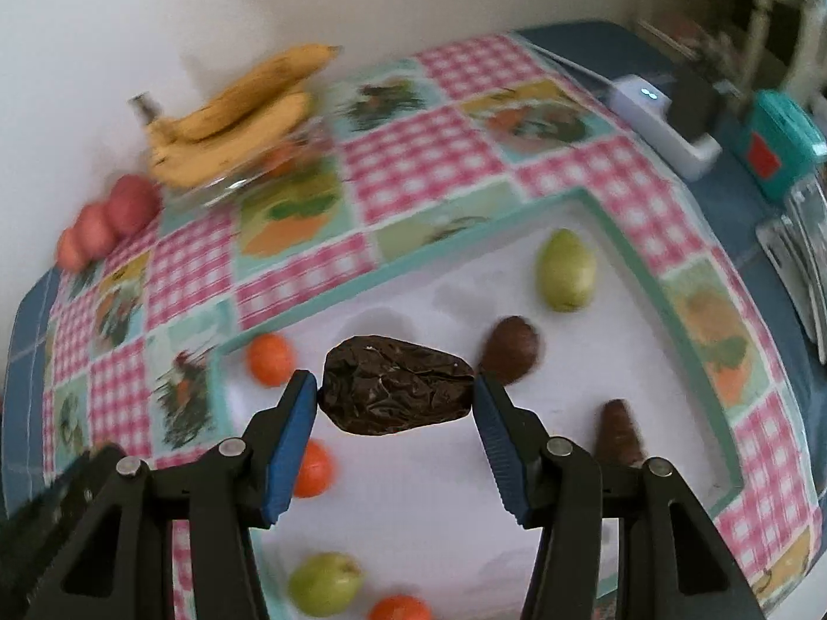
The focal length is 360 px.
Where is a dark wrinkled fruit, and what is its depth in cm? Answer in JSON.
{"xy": [381, 384], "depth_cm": 11.0}
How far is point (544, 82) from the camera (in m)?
0.32
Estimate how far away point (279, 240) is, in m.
0.30
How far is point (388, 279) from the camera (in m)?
0.24
